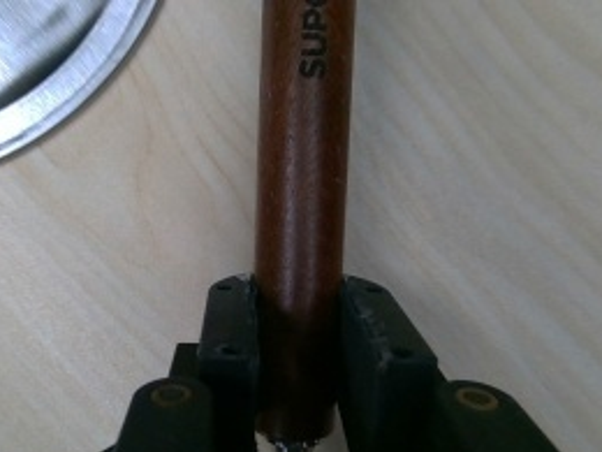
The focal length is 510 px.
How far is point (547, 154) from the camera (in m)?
0.120
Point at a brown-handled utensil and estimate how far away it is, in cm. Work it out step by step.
Pixel: (304, 175)
Edge pixels: (256, 274), (342, 278)
Size in pixels = √((342 − 256)² + (278 − 274)²) = 86 px
Physical size ≈ 1.5 cm
Depth = focal length × physical size ÷ size in pixels = 510 × 1.5 ÷ 86 = 8.9 cm
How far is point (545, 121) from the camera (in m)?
0.120
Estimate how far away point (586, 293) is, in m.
0.120
